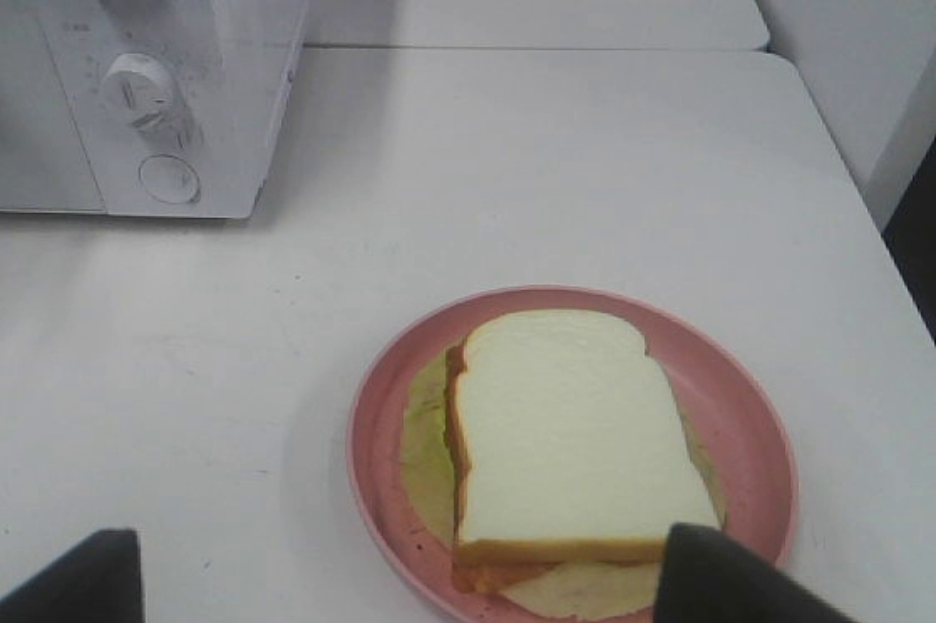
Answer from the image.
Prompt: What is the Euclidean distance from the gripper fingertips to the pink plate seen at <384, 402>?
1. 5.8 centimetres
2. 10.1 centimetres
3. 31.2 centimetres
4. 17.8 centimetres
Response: 3.

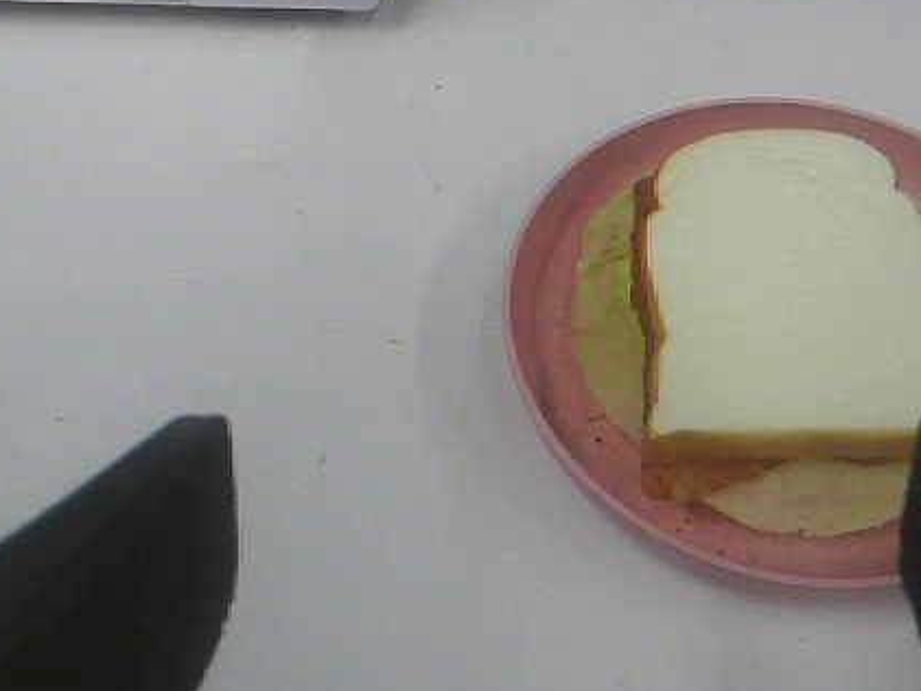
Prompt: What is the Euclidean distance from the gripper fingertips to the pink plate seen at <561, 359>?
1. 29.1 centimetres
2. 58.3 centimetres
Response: 1.

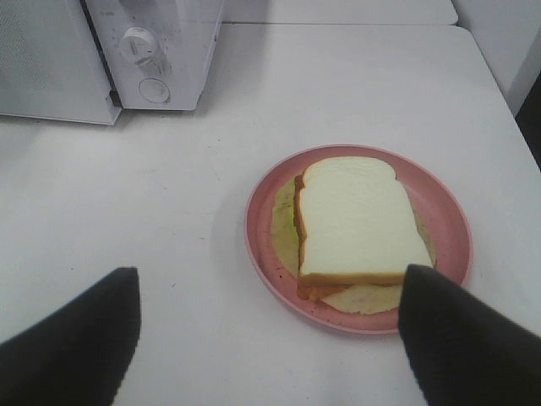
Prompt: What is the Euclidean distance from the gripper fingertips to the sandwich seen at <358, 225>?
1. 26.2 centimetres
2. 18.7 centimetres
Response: 1.

